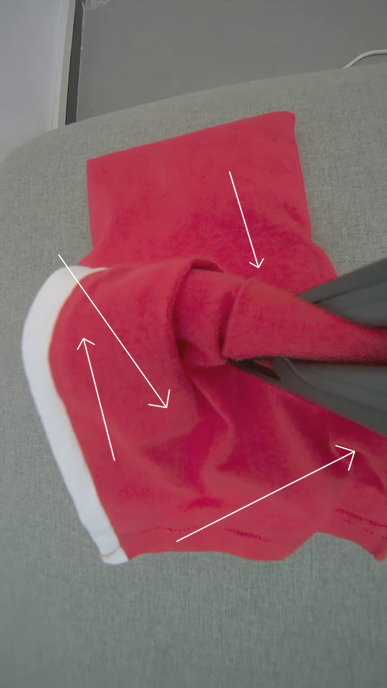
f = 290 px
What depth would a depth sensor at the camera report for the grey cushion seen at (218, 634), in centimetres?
18.9 cm
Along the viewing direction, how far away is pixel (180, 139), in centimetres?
22.2 cm
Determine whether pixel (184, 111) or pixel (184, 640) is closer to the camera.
Pixel (184, 640)
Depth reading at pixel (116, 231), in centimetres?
22.2 cm
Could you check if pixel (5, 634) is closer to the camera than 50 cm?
Yes
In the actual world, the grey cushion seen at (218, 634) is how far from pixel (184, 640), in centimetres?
2.6 cm
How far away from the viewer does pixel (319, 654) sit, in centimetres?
17.8 cm
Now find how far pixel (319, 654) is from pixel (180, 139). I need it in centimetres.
37.9 cm
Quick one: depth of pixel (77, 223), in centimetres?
23.5 cm
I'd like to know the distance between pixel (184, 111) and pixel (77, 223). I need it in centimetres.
12.8 cm
